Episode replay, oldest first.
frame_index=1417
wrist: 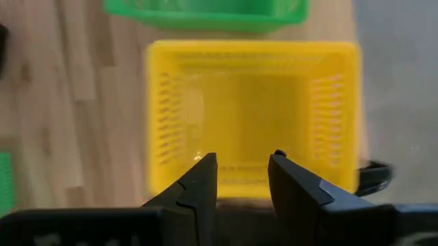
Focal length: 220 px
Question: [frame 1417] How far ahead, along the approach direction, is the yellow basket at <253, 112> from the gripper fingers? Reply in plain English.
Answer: Along the tool axis, the yellow basket at <253, 112> sits beyond the tool tip by 4.8 inches.

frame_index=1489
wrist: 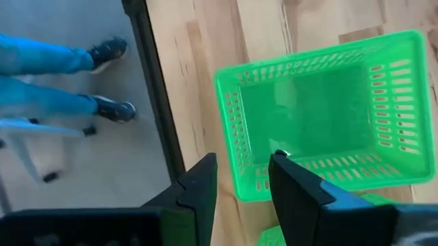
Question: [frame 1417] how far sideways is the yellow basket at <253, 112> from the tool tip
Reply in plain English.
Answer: I need to move sideways to line up with the yellow basket at <253, 112>, and the move is 0.8 inches to the right.

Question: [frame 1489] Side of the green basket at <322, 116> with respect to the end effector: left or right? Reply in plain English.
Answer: The lateral correction needed for the green basket at <322, 116> is to the right.

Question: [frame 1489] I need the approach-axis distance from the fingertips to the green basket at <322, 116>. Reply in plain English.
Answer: Measured along the approach axis, the fingertips are short of the green basket at <322, 116> by 4.5 inches.

